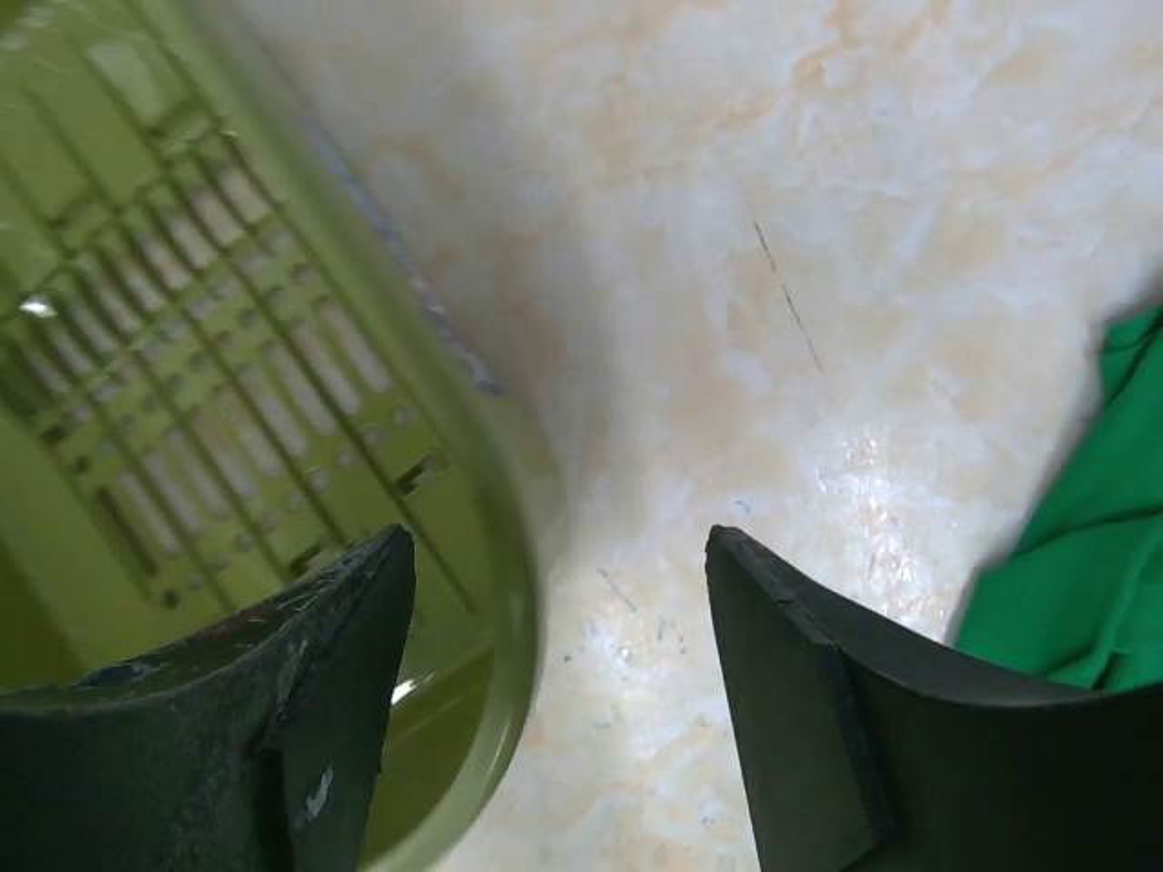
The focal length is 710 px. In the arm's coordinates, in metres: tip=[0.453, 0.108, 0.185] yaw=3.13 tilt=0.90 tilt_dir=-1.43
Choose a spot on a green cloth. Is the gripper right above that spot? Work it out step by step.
Green cloth: at (1067, 613)
Spot straight below the gripper: (634, 495)
Offset right in the image ~ 0.162 m
Offset up in the image ~ -0.038 m
Image right, in the arm's axes = (cos(yaw), sin(yaw)) = (cos(3.13), sin(3.13)) = (-1.000, 0.012)
Image up, in the arm's axes = (-sin(yaw), cos(yaw)) = (-0.012, -1.000)
Move = offset right * image right + offset up * image up = 0.162 * (-1.000, 0.012) + (-0.038) * (-0.012, -1.000) = (-0.162, 0.040) m
Target = tip + move = (0.453, 0.108) + (-0.162, 0.040) = (0.291, 0.148) m
Distance to move = sqrt((-0.162)**2 + 0.040**2) = 0.167 m
Lined up (within 0.02 m)? 0.167 >= 0.02, so no
